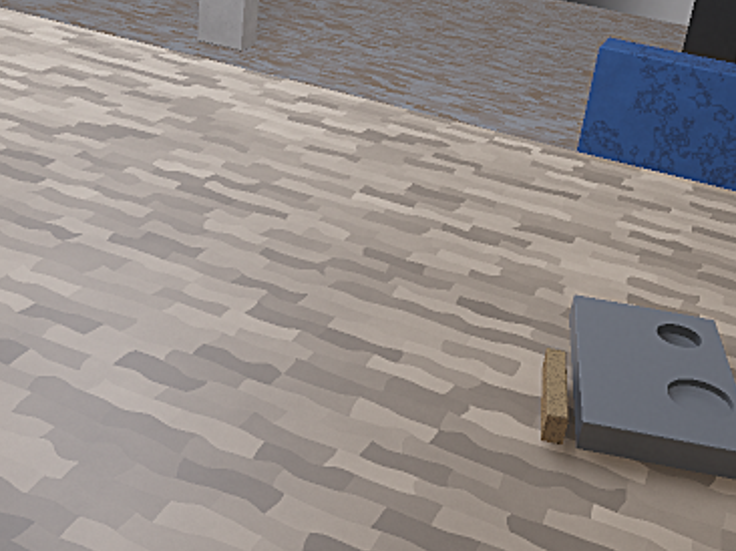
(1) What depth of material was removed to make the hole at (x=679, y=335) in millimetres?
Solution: Around 6 mm.
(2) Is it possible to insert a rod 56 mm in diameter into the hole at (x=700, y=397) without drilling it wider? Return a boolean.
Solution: False
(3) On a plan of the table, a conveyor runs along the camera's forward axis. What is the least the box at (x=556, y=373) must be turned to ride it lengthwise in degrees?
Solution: Around 6 degrees.
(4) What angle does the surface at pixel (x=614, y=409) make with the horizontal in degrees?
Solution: Around 0 degrees.
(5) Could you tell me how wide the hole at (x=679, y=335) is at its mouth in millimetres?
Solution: Around 26 mm.
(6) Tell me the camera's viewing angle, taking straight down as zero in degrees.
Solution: Around 62 degrees.
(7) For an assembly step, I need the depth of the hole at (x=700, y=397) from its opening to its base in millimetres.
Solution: Around 4 mm.
